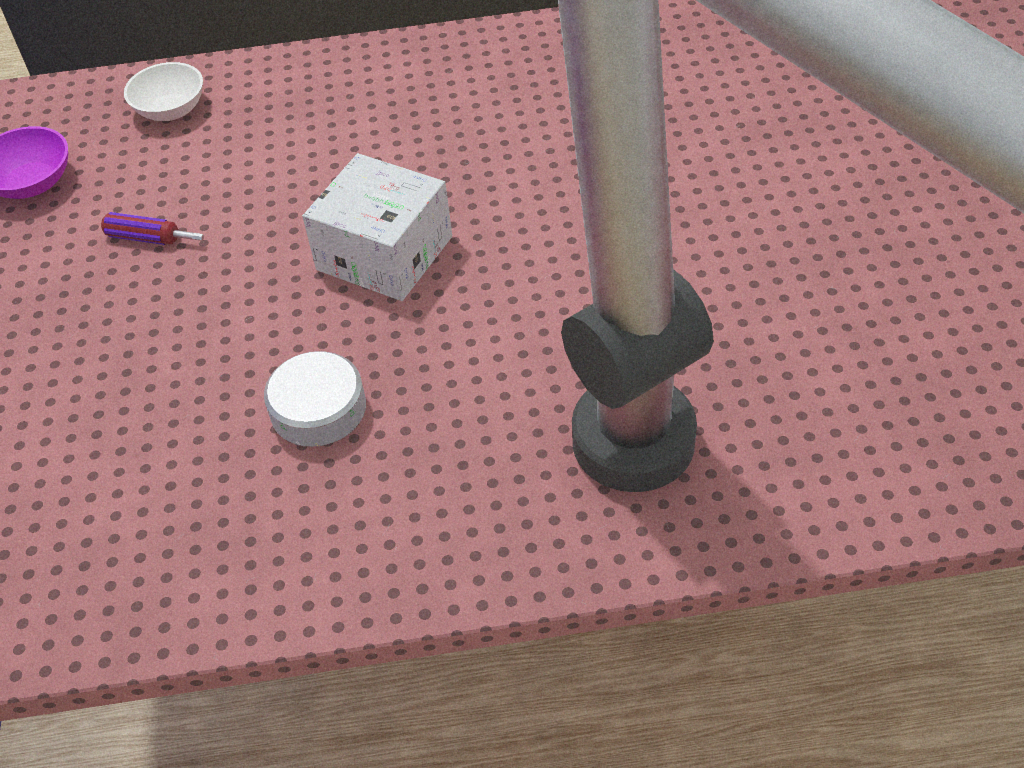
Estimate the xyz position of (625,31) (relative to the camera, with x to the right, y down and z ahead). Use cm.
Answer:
(6.7, -20.9, 73.8)

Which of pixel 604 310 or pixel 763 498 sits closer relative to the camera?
pixel 604 310

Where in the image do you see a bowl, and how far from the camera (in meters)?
(164, 91), 1.392 meters

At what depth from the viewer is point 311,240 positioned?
1176 mm

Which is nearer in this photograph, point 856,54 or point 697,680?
point 856,54

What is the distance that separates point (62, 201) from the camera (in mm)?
1295

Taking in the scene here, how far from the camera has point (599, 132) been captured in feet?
2.59

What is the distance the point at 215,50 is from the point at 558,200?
0.63 m

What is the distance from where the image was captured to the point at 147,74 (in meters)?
1.38

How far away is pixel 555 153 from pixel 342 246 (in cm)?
27.2

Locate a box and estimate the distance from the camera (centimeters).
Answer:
(379, 226), 113.8 centimeters

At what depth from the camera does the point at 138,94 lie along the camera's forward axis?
1.38 metres

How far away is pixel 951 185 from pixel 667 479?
467 millimetres

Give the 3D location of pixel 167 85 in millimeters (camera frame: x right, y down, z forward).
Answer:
(-386, -335, 1393)

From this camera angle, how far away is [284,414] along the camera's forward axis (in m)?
1.05

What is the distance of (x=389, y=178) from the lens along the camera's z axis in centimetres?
117.8

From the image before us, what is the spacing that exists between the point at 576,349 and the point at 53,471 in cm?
47.4

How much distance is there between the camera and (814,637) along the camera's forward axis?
184.3 centimetres

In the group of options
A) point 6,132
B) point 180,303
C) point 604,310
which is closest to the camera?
point 604,310
